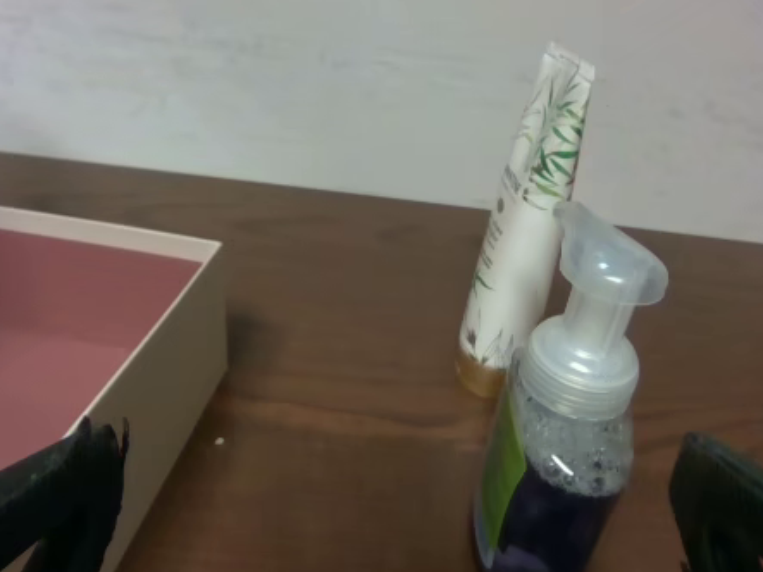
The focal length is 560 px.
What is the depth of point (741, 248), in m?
0.60
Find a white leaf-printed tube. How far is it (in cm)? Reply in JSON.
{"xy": [508, 295], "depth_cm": 31.9}
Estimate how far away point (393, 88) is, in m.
0.55
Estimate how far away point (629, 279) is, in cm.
17.7
